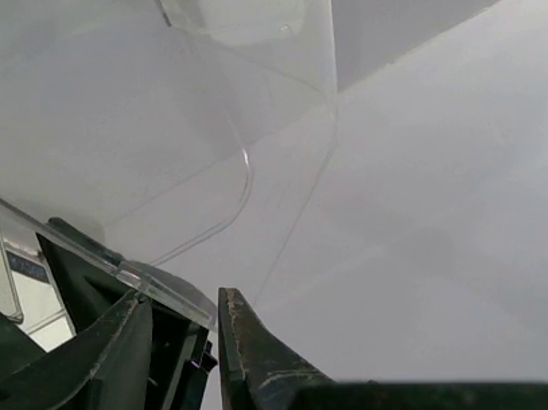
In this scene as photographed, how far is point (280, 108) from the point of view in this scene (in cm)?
74.0

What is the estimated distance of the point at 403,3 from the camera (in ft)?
2.455

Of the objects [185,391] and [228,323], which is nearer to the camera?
[228,323]

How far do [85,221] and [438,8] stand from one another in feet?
1.891

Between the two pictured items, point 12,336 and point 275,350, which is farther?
point 12,336

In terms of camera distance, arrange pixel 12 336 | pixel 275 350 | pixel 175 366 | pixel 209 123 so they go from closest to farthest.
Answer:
pixel 275 350 → pixel 175 366 → pixel 12 336 → pixel 209 123

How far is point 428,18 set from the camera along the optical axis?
80.8cm

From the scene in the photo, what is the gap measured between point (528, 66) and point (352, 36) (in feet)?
0.890

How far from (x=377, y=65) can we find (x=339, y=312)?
0.377 meters

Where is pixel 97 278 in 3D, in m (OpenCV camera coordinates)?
(-0.077, 0.032, 0.222)

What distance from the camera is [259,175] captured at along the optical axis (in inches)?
32.20

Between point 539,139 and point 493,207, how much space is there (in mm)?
119

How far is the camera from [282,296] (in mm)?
753

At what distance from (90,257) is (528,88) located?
0.756 metres

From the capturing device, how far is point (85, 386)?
2.93 inches

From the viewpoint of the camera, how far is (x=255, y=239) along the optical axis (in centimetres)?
78.6

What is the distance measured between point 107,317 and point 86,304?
11.1 centimetres

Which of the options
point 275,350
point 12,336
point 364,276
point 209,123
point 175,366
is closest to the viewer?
point 275,350

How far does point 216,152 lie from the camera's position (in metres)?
0.729

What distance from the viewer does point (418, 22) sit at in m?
0.803

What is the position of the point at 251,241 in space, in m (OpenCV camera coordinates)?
(-0.035, 0.054, 0.786)

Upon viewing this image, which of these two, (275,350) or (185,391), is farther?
(185,391)

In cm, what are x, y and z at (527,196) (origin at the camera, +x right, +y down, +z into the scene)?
(33.7, -0.9, 75.9)
